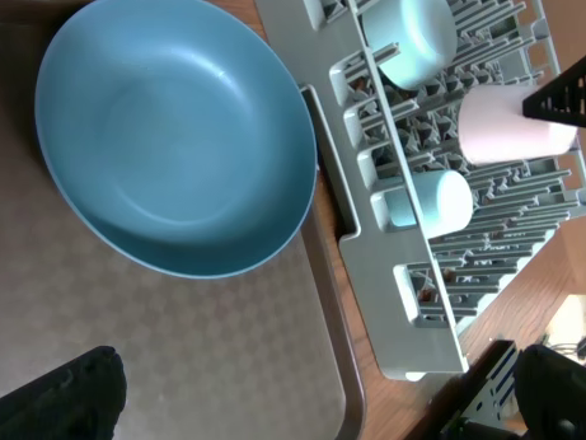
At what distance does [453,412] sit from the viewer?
502 millimetres

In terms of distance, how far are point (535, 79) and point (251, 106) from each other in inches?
21.83

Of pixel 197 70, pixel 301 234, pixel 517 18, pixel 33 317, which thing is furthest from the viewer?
pixel 517 18

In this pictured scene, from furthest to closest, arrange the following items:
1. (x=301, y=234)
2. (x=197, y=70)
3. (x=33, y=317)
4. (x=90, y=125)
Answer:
(x=301, y=234) → (x=197, y=70) → (x=90, y=125) → (x=33, y=317)

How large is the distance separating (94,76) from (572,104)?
34.7 centimetres

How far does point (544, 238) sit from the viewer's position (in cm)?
58.4

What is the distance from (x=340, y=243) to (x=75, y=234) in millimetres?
236

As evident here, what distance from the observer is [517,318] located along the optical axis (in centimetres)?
64.4

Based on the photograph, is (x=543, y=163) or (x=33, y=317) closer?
(x=33, y=317)

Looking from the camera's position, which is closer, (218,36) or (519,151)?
(218,36)

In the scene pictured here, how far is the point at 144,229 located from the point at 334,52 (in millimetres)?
216

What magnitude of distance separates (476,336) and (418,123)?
0.305 meters

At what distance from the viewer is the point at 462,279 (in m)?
0.524

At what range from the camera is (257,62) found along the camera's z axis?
0.342m

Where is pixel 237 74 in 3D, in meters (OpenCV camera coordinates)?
(-0.046, -0.122, 0.349)

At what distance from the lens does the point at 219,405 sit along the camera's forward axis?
1.050 feet

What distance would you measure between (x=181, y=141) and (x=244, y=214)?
0.250 ft

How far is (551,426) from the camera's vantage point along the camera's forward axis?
7.8cm

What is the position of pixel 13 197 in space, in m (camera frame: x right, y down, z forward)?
(-0.170, -0.014, 0.260)

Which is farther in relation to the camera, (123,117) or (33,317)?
(123,117)

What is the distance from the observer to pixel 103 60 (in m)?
0.287

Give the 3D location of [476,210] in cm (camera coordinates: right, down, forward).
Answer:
(26.4, -1.4, 58.0)

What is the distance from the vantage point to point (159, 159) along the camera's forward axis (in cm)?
31.6
